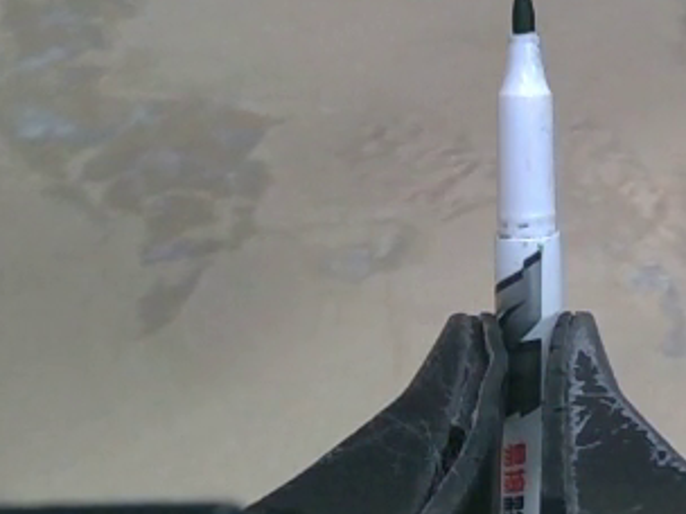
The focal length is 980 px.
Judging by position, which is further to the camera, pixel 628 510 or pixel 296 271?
pixel 296 271

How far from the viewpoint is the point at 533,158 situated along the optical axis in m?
0.14

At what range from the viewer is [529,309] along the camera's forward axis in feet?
0.45

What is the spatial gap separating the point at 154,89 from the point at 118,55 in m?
0.02

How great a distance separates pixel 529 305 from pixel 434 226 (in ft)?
1.05

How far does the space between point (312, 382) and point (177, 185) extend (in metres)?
0.10

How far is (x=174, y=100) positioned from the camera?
44.7 centimetres

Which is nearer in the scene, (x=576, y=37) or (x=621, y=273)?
(x=621, y=273)

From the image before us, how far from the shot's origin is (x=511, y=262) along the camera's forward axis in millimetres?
138

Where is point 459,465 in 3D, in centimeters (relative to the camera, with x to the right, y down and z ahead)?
(1.1, 1.8, 8.8)

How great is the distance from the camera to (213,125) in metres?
0.45

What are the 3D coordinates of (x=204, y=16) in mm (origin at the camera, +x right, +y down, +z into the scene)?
(-62, -113, 475)

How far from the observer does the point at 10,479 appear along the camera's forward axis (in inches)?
13.91

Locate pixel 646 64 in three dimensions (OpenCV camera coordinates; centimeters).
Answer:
(18.3, -11.7, 56.4)

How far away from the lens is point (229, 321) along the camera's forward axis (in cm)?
40.2

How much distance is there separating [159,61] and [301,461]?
18.9 centimetres

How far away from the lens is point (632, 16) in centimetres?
58.4

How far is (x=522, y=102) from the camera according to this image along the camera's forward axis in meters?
0.14

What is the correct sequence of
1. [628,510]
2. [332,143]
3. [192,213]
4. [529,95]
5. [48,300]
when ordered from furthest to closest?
[332,143] → [192,213] → [48,300] → [529,95] → [628,510]

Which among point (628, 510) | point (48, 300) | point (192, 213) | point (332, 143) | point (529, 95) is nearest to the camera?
point (628, 510)

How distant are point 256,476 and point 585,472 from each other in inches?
11.86

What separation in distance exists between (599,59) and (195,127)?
0.799 ft

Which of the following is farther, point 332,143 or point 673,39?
point 673,39
